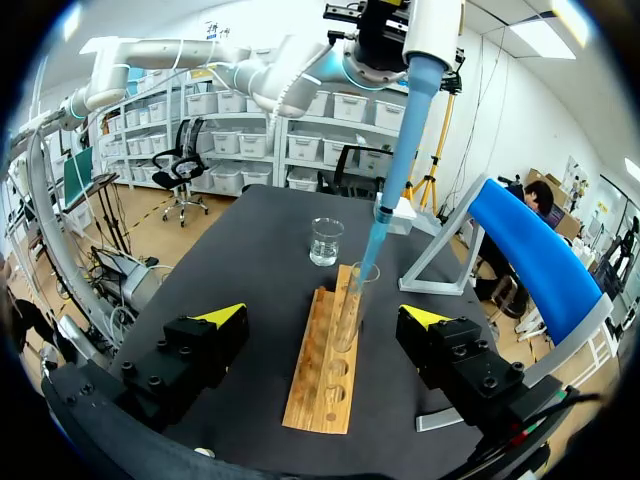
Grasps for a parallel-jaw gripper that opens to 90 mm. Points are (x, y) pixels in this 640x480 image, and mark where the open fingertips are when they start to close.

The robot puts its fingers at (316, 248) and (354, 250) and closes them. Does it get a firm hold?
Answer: No

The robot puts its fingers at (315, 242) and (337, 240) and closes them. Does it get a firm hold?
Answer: No

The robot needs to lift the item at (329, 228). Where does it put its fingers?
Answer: [[306, 235], [345, 242]]

